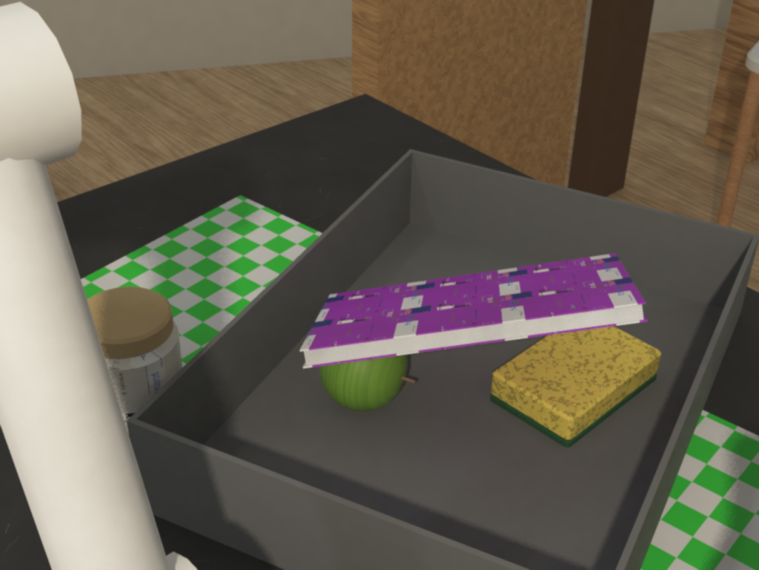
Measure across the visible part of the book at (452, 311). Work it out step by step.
Physical size: about 20.8 cm
Edges: (309, 331), (635, 286)
Size in pixels = sqrt((635 - 309)^2 + (331 - 286)^2) = 329 px
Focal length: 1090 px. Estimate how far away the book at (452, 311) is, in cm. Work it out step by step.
Distance = focal length * physical size / size in pixels = 1090 * 20.8 / 329 = 68.9 cm
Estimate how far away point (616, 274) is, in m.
0.718
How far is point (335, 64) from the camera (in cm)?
307.5
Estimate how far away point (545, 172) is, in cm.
222.0
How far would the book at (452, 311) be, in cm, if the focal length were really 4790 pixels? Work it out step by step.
Distance = focal length * physical size / size in pixels = 4790 * 20.8 / 329 = 302.8 cm
